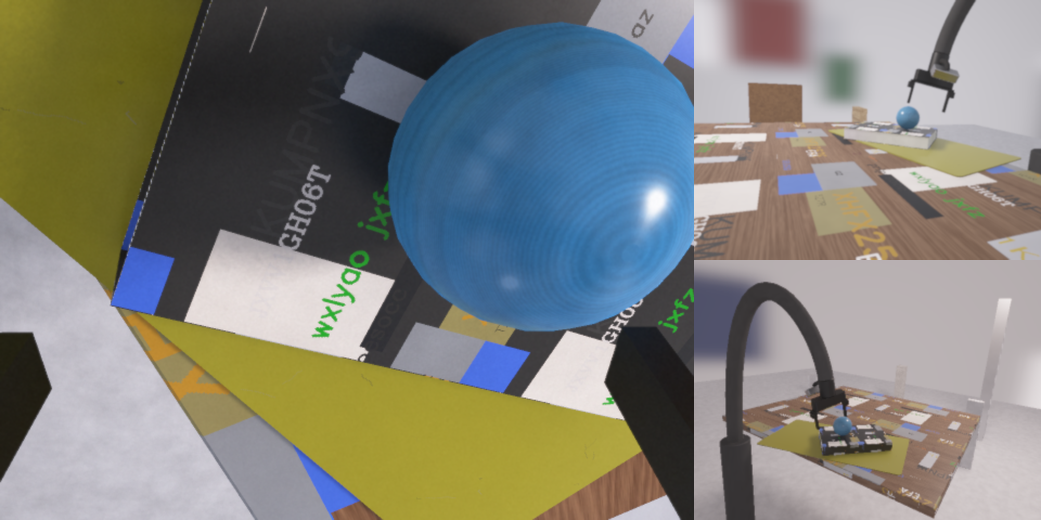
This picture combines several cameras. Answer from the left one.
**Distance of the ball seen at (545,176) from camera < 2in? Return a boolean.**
False

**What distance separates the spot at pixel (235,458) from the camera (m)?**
The camera is 0.248m from the spot at pixel (235,458).

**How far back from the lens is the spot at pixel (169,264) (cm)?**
Looks like 16.0cm.

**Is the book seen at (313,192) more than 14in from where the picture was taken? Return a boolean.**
False

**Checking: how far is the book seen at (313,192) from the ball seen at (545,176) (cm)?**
Estimated: 7.2cm.

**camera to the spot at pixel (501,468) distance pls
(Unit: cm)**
Its depth is about 28.9cm.

